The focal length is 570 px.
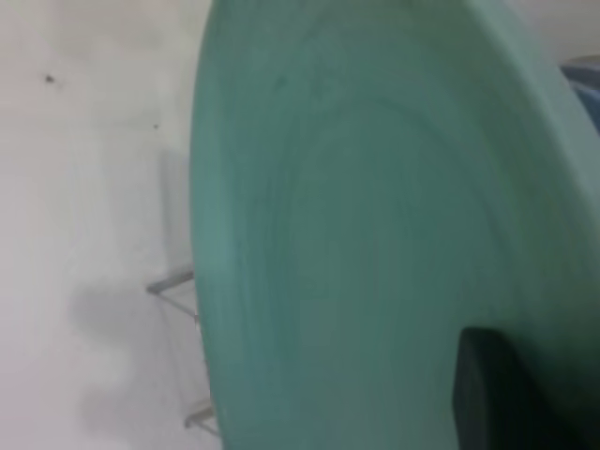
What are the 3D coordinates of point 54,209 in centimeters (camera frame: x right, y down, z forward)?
(-14.1, -1.2, 33.8)

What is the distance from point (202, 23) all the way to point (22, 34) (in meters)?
0.112

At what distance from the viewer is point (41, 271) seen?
332 mm

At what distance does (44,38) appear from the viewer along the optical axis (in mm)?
347

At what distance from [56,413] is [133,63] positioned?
0.712 ft

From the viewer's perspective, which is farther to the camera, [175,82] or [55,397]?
[175,82]

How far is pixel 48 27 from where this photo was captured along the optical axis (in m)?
0.349

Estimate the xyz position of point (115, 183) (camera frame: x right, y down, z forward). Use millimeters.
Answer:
(-110, -29, 353)

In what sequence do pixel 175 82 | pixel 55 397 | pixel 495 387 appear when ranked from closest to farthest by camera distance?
pixel 495 387, pixel 55 397, pixel 175 82

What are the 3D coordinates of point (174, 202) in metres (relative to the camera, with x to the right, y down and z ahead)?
(-0.077, -0.017, 0.365)

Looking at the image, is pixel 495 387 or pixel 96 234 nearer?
pixel 495 387

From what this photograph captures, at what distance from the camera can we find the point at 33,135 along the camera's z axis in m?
0.338

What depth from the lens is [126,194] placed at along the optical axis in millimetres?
355

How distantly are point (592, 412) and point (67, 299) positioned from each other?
300mm

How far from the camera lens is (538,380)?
0.111 metres

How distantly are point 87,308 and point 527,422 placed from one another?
297mm

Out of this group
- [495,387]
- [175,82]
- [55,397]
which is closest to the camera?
[495,387]

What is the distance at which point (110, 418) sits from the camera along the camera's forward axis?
337 millimetres

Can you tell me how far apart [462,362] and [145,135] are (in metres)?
0.288

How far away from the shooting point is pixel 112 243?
1.143ft

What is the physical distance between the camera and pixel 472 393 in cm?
11.0

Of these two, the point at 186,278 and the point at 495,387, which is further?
the point at 186,278

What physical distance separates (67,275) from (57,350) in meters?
0.043
